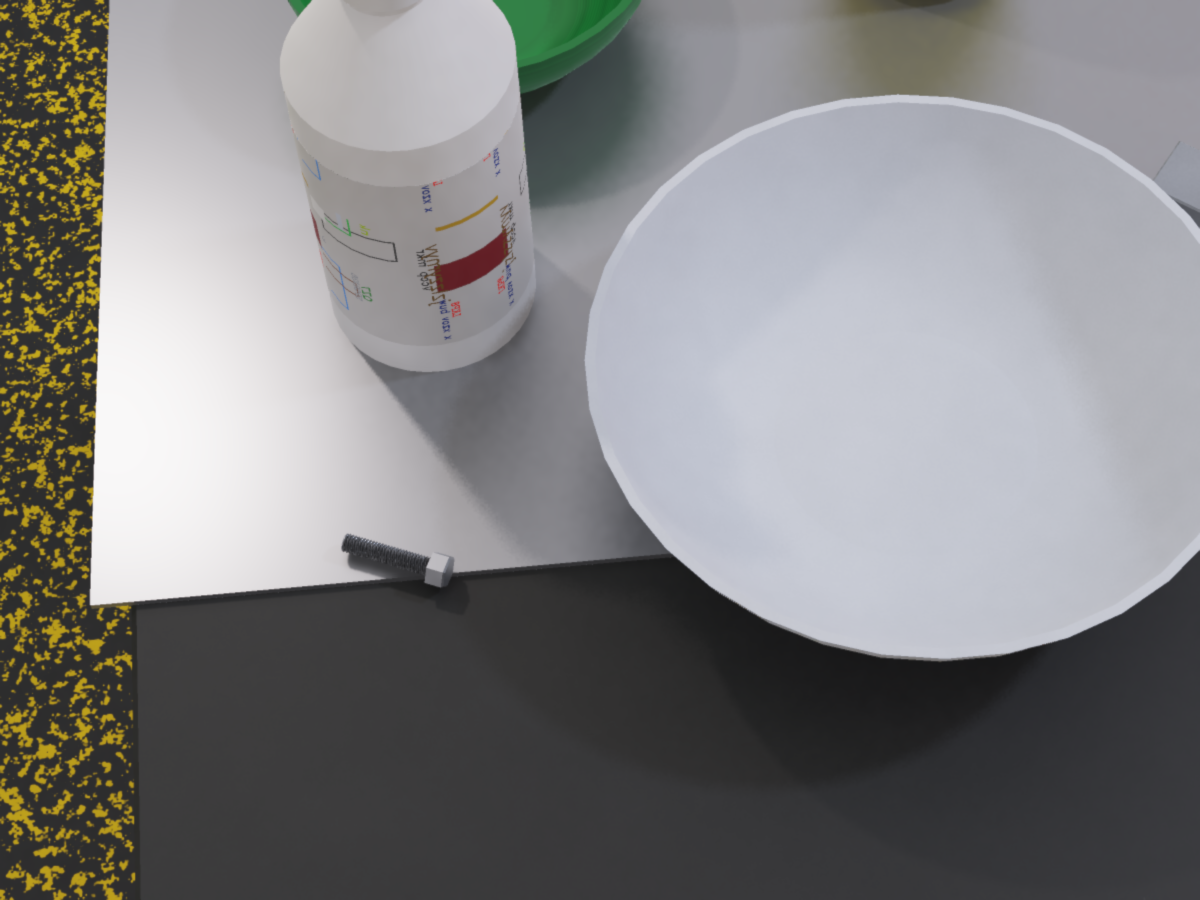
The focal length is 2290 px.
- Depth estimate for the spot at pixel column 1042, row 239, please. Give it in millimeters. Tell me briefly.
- 719 mm, roughly.
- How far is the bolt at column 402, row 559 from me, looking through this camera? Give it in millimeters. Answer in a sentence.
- It's 684 mm away.
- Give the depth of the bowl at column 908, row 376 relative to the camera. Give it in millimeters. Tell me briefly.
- Depth: 716 mm.
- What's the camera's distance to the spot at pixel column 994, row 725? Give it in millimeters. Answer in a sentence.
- That's 662 mm.
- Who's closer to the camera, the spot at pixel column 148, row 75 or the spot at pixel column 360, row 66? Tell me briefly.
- Should be the spot at pixel column 360, row 66.
